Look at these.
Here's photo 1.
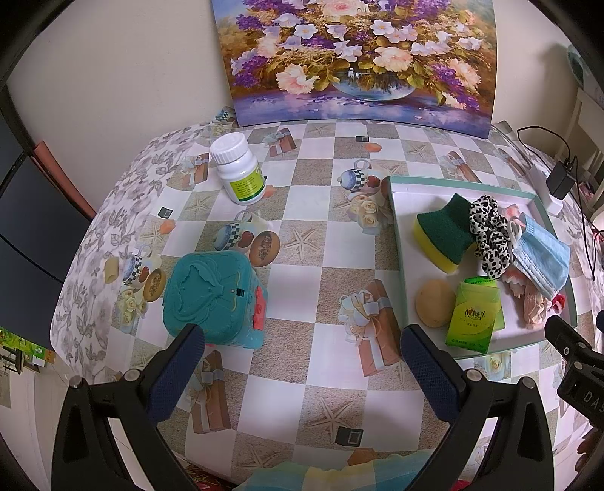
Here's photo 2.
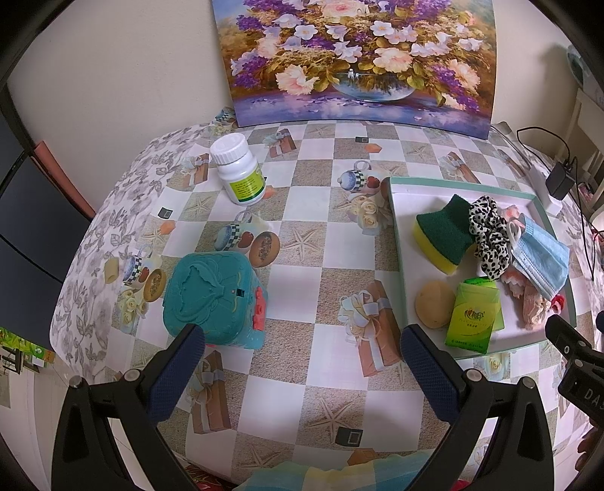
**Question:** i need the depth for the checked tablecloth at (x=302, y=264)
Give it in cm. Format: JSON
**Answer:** {"estimate_cm": 27.9}

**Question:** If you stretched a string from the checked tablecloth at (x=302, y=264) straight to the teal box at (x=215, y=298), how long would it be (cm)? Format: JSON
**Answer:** {"estimate_cm": 12.8}

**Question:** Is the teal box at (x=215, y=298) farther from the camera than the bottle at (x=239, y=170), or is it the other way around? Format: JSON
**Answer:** {"estimate": "bottle"}

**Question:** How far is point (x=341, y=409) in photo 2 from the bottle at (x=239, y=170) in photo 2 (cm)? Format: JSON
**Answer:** {"estimate_cm": 30.2}

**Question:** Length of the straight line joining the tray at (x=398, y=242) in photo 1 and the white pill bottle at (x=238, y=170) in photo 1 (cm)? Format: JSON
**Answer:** {"estimate_cm": 21.7}

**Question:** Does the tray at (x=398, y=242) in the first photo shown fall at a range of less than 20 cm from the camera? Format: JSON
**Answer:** {"estimate": false}

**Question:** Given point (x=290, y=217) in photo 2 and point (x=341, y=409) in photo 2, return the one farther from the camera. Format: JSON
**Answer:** {"estimate": "point (x=290, y=217) in photo 2"}

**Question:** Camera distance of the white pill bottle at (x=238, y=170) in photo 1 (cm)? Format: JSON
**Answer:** {"estimate_cm": 27.8}

